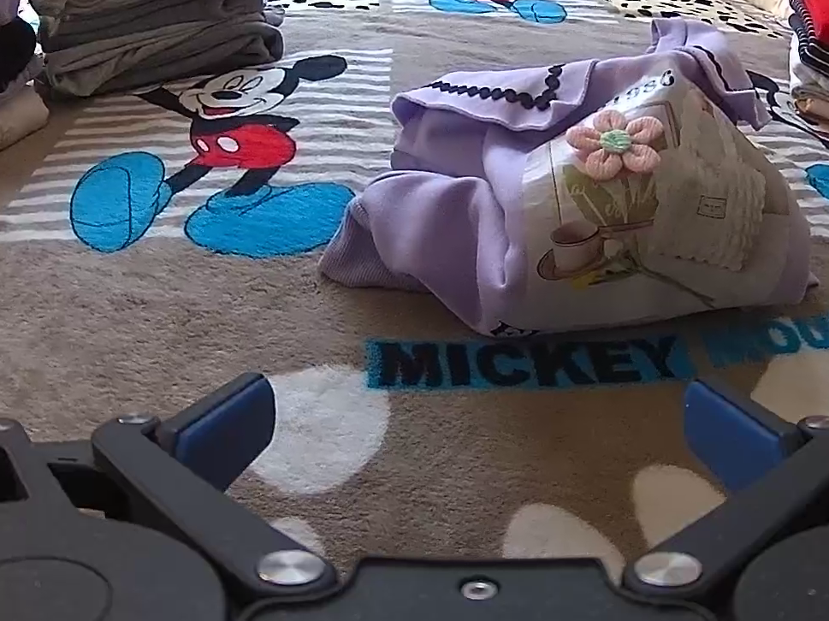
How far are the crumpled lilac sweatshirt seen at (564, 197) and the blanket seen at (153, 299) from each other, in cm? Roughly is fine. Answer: Approximately 22 centimetres.
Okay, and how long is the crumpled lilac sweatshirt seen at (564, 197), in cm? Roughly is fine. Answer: Around 22 centimetres long.
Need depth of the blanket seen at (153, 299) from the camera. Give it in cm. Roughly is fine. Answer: Around 31 centimetres.
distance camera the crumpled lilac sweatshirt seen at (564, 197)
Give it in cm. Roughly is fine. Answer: Somewhere near 27 centimetres.
